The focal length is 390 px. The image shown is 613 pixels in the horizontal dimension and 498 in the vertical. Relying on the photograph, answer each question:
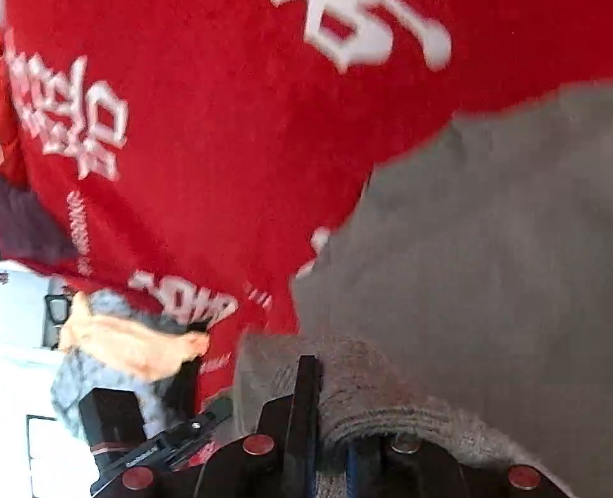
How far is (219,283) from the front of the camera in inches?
30.56

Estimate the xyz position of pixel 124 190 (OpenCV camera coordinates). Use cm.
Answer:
(-29.7, -9.8, 58.6)

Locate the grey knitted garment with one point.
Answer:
[527, 268]

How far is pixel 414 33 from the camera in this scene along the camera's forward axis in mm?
250

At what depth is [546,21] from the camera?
19.7 centimetres

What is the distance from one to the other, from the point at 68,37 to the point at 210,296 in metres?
0.63

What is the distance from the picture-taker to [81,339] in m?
1.08

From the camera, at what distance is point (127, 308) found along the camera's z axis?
1.08m

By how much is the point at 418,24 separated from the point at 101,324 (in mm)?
1158

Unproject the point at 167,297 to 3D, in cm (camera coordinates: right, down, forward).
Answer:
(-33.6, 11.4, 90.0)

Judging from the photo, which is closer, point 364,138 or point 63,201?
point 364,138

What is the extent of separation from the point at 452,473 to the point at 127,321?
1.15 meters

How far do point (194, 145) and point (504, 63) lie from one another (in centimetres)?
34.4

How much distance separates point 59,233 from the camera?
78.8cm

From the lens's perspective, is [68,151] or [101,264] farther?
[101,264]

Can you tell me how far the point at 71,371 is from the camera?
42.39 inches

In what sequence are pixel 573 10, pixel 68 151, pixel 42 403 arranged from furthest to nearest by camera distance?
pixel 42 403, pixel 68 151, pixel 573 10

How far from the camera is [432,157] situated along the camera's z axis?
1.057 ft
